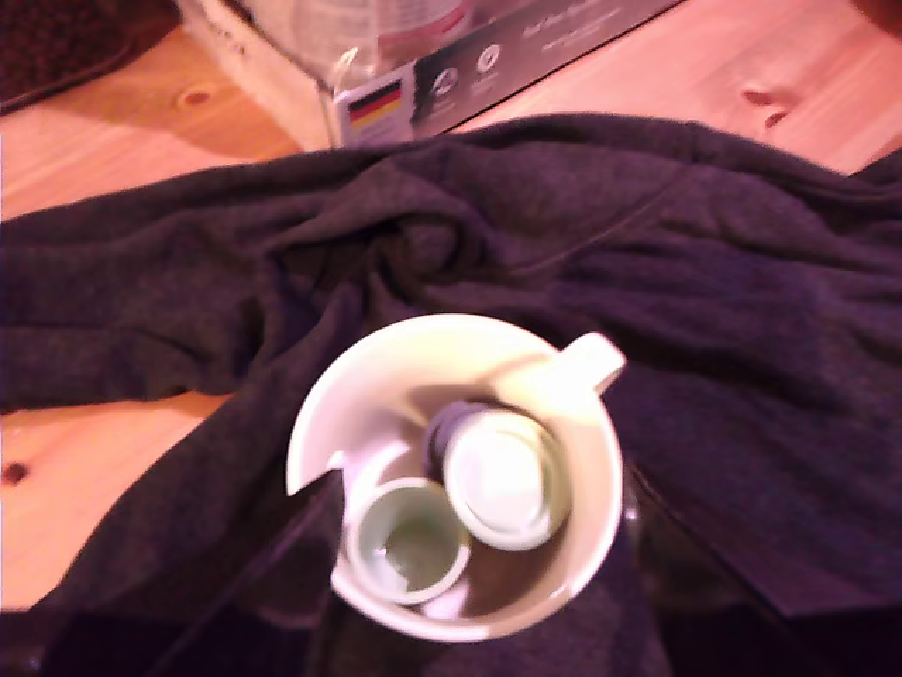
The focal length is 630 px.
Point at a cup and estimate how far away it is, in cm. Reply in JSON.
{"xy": [364, 416], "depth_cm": 18.0}
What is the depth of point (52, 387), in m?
0.225
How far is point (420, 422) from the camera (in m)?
0.206
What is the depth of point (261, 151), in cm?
30.0
